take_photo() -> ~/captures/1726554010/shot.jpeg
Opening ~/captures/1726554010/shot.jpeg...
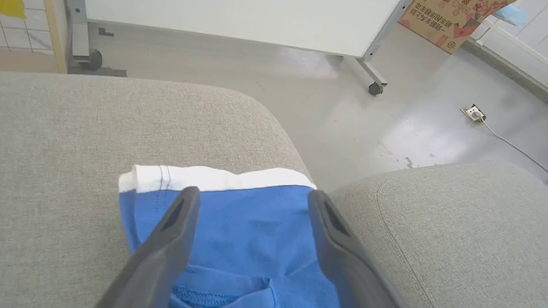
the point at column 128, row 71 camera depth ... 809 millimeters
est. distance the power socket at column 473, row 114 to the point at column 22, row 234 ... 1935 millimeters
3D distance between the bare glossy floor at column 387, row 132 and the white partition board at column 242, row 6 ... 733 millimeters
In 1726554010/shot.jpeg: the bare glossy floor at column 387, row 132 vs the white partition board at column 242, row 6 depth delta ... 281 millimeters
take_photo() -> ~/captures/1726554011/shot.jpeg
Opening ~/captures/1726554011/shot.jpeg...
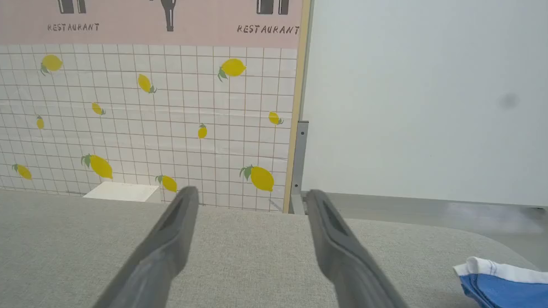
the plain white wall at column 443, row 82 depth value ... 966 millimeters
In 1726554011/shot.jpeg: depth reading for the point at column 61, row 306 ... 224 millimeters
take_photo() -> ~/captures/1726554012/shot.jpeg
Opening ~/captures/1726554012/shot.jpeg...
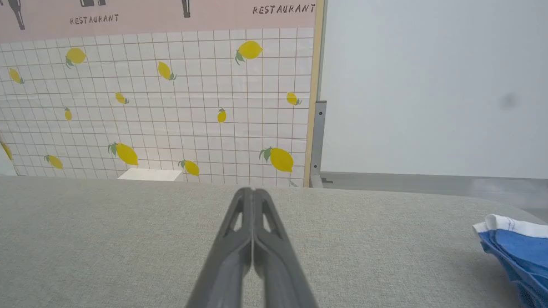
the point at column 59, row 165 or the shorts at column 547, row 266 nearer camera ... the shorts at column 547, row 266
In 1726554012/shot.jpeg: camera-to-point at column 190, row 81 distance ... 879 millimeters
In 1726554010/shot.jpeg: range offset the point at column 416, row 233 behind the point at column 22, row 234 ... 190 millimeters
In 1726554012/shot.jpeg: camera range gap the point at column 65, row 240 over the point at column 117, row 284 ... 55 millimeters
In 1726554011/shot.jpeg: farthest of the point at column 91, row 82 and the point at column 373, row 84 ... the point at column 373, row 84
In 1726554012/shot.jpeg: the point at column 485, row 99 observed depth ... 993 millimeters
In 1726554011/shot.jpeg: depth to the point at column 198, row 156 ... 908 millimeters
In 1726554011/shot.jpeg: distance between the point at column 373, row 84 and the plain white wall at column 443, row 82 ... 223 millimeters
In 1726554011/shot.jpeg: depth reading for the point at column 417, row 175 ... 1080 millimeters
